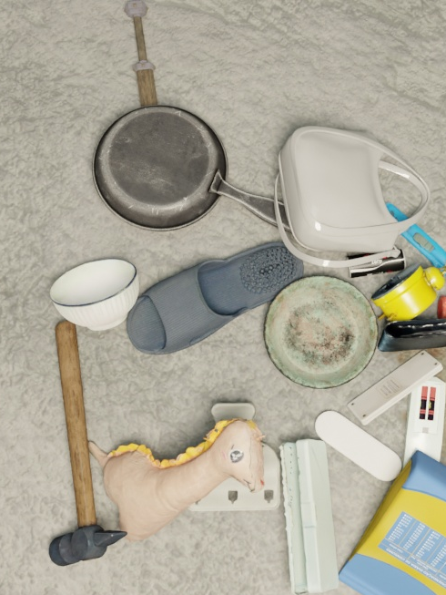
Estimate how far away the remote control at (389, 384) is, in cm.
115.3
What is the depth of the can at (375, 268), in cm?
118.4
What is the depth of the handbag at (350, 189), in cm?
116.7
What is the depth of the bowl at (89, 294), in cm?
113.2
